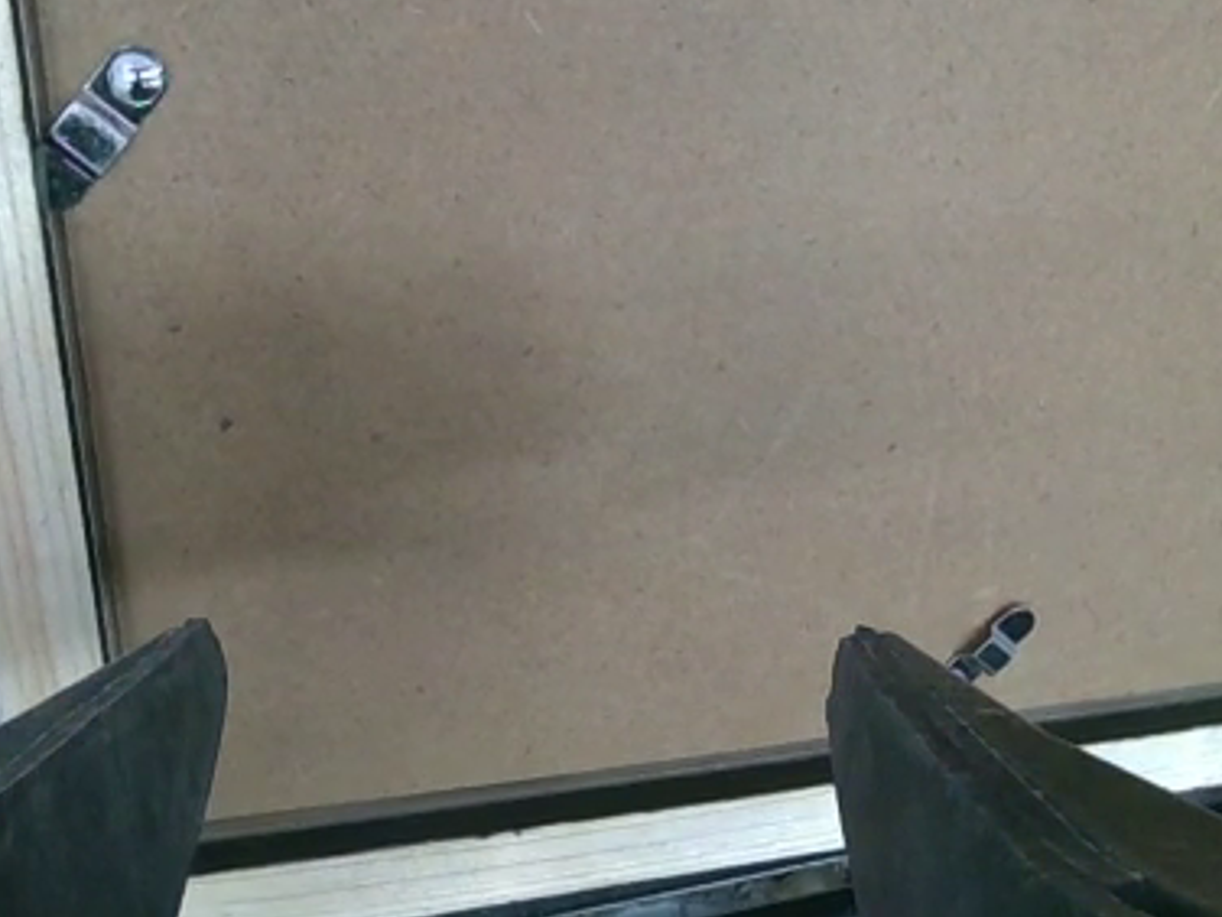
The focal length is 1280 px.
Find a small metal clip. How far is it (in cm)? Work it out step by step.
Position in the image: (99, 121)
Edges: (47, 181), (160, 60)
Size in the image = √((160 − 47)² + (181 − 60)²) = 166 px
Physical size ≈ 2.2 cm
Depth = focal length × physical size ÷ size in the image = 1280 × 2.2 ÷ 166 = 17.0 cm
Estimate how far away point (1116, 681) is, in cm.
25.5
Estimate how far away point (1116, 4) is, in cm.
19.6
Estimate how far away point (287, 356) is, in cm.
18.5
